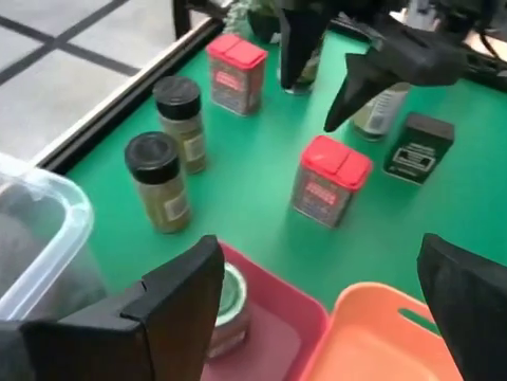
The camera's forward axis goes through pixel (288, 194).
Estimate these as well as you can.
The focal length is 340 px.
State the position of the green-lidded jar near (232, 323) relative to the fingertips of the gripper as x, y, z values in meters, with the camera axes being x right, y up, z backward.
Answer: (-0.046, -0.065, -0.111)
